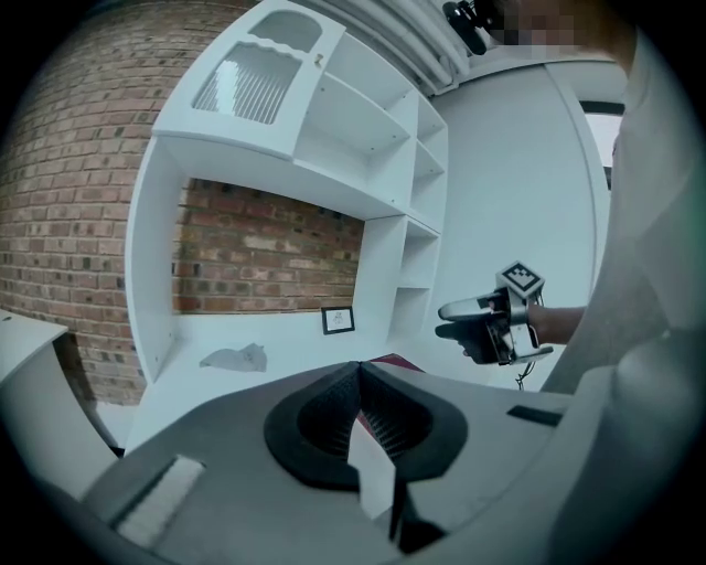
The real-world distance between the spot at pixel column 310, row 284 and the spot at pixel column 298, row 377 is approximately 65.2cm.
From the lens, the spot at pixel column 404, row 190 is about 54.1cm away.
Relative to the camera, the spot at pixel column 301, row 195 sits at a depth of 50.7cm.
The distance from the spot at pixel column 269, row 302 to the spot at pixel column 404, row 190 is 66.1cm.
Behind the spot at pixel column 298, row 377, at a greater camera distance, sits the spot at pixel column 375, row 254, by 57.8cm.
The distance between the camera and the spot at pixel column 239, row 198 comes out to 47.9cm.
